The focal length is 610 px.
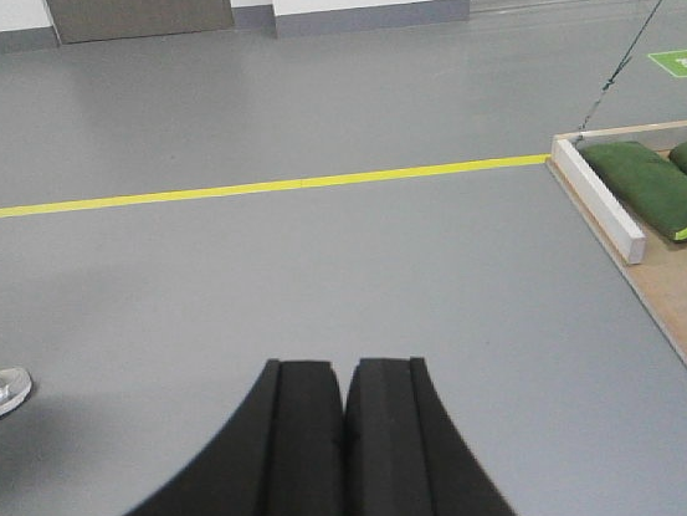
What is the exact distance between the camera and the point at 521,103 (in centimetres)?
221.4

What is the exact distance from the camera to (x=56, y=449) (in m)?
1.196

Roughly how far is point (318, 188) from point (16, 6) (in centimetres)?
227.9

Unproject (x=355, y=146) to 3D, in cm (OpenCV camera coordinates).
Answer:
(4.1, -37.7, 207.1)

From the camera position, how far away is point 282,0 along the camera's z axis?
292.3 cm

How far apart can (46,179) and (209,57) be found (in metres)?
1.120

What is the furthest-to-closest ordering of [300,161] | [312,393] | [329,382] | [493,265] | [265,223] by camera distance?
[300,161]
[265,223]
[493,265]
[329,382]
[312,393]

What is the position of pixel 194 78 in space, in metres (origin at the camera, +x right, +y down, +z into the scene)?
(-0.651, -0.782, 2.691)

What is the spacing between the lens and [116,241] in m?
1.742

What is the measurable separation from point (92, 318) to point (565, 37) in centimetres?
225.3

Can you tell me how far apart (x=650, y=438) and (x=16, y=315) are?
1411 mm

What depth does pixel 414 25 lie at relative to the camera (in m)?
2.999

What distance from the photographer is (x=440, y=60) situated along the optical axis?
2.606 metres

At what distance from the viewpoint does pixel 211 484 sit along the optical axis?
9.6cm

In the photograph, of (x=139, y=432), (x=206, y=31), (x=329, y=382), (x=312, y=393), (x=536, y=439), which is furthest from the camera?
(x=206, y=31)

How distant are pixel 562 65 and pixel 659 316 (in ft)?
4.783

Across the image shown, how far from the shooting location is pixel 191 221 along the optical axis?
1785mm

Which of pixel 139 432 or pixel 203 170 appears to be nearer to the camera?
pixel 139 432

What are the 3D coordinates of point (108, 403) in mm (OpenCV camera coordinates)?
(-477, 295, 1272)

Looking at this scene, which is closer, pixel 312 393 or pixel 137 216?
pixel 312 393

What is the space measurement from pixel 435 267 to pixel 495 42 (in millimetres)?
1599

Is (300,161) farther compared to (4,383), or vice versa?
(300,161)

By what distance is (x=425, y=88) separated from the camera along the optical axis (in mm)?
2392
